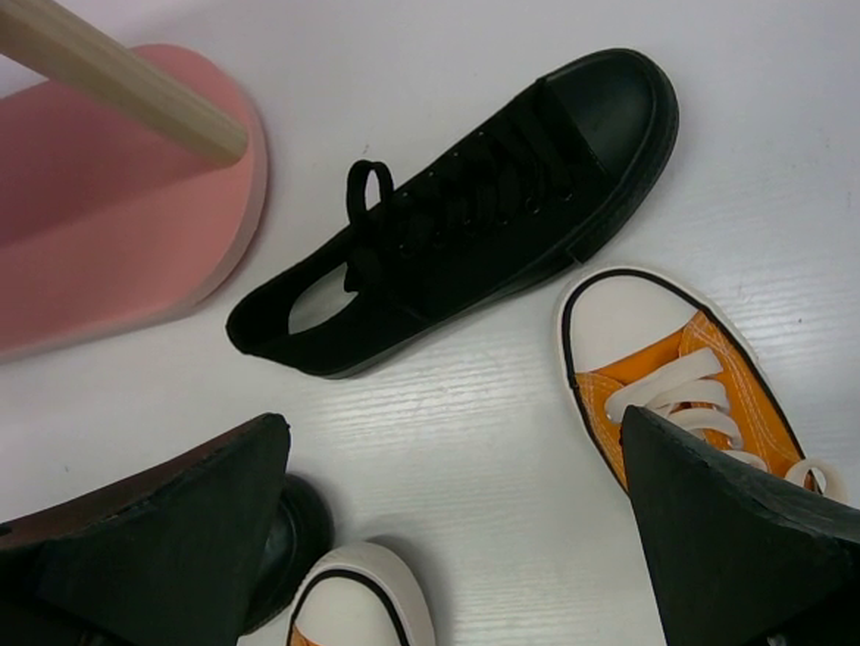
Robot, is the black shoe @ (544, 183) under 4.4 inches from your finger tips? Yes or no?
no
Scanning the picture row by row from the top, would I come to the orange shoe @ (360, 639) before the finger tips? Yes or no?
no
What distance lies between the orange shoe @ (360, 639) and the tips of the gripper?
about 194 millimeters
